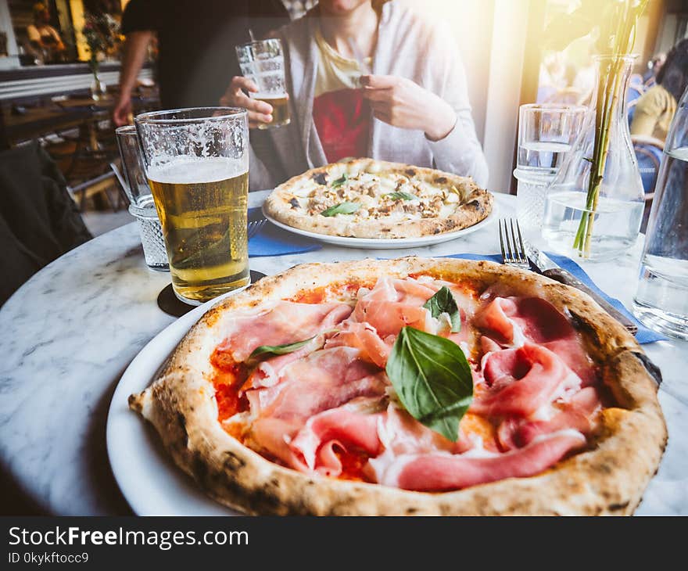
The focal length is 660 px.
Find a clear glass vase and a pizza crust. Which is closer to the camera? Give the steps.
Clear glass vase: pixel (599, 177), depth ~ 61.5 cm
Pizza crust: pixel (325, 496), depth ~ 36.0 cm
Comparison: 36.0 < 61.5
Closer: pizza crust
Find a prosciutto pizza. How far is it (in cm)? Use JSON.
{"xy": [411, 394], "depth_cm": 40.1}
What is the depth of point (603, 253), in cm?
65.7
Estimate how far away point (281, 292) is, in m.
0.553
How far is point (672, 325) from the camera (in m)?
0.515
